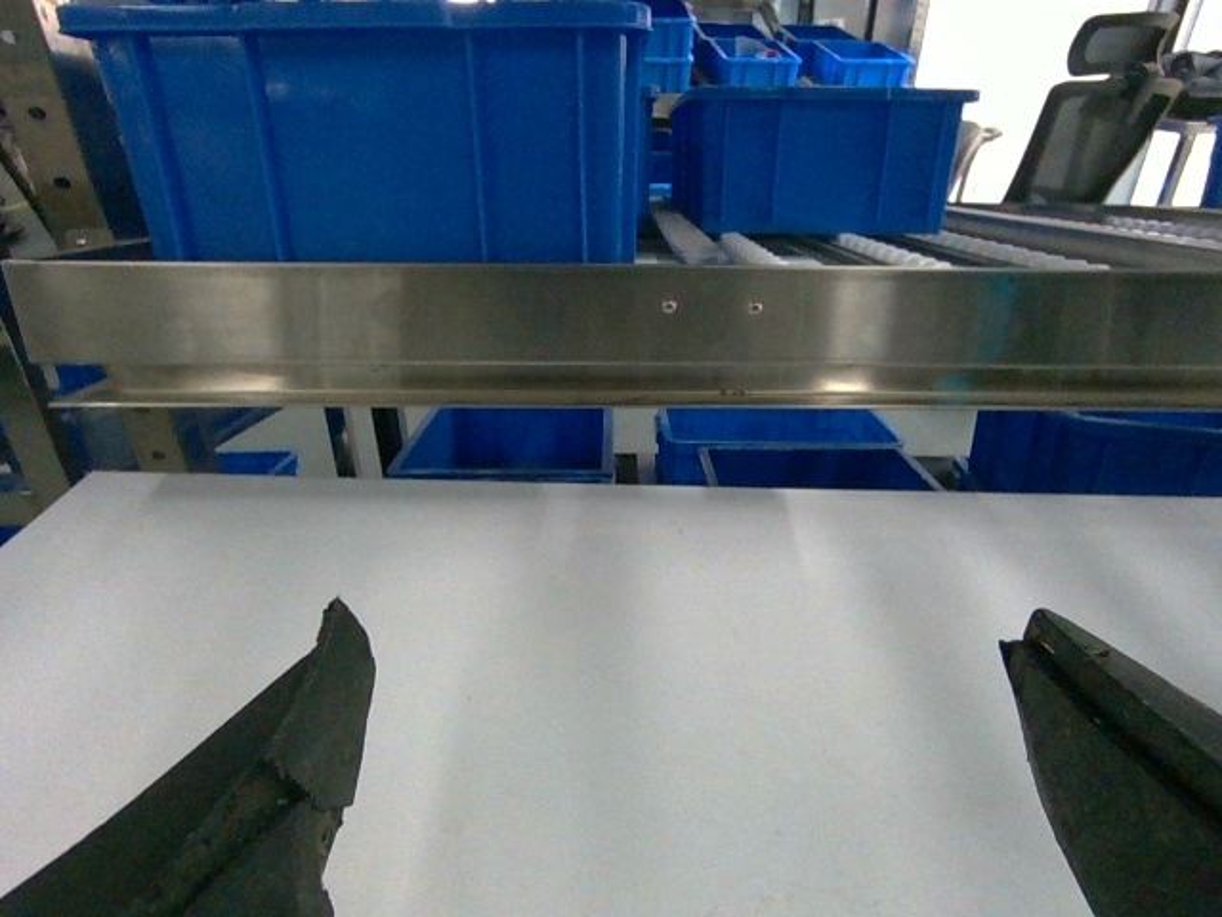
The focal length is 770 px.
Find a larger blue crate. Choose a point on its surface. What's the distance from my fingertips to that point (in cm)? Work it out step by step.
Where the fingertips would meet: pixel (695, 650), depth ≈ 10.0 cm
Larger blue crate: pixel (365, 125), depth ≈ 47.7 cm
Ahead = object depth - fingertip depth = 47.7 - 10.0 = 37.7 cm
Right of the fingertips ≈ -17.3 cm
Down from the fingertips ≈ -24.3 cm
Straight-line distance = √(ahead² + right² + down²) = √(37.7² + (-17.3)² + (-24.3)²) = 48.1 cm
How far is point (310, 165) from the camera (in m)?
0.488
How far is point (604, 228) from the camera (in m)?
0.508
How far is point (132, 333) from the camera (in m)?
0.522
